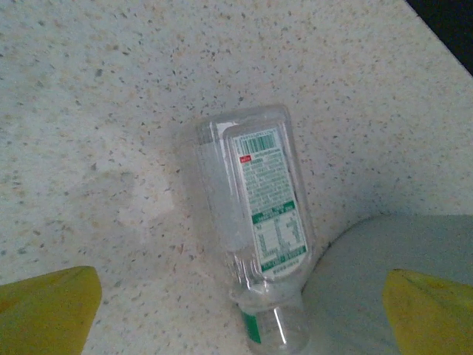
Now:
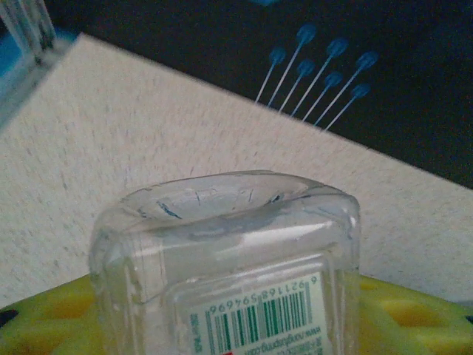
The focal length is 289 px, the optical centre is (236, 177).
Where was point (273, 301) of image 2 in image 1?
moved
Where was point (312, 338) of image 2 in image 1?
moved
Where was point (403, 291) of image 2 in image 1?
on the gripper
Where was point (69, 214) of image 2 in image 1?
out of view
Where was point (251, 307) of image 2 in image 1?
moved
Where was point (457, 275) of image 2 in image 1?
[459, 197]
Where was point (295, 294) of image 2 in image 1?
moved
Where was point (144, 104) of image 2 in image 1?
out of view
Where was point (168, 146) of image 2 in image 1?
out of view
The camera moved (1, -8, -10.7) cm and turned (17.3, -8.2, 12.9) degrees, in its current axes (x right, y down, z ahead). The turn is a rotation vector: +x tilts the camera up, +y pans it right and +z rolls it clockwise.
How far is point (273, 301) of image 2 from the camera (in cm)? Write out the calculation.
In image 1: it moved, so can't triangulate
Depth ≈ 6.5 cm
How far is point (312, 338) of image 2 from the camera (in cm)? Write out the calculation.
In image 1: it moved, so can't triangulate
Depth ≈ 6.6 cm
